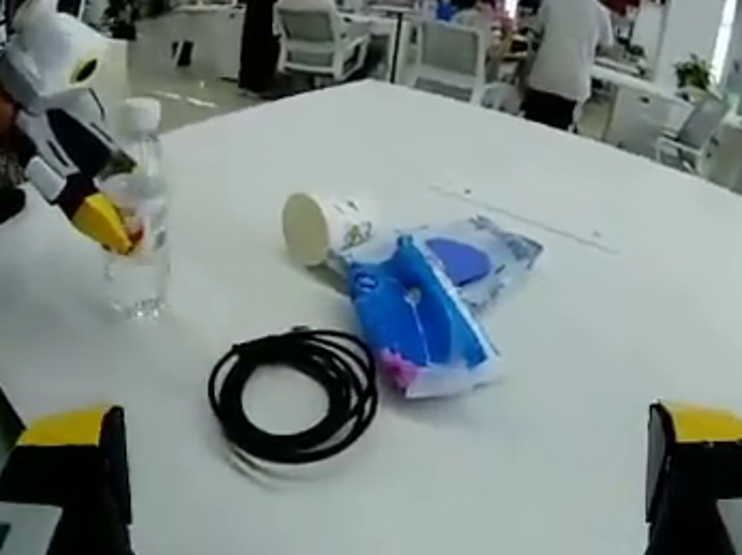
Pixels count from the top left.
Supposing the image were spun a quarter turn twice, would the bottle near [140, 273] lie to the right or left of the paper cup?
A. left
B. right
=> B
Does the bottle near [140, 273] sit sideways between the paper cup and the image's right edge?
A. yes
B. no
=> B
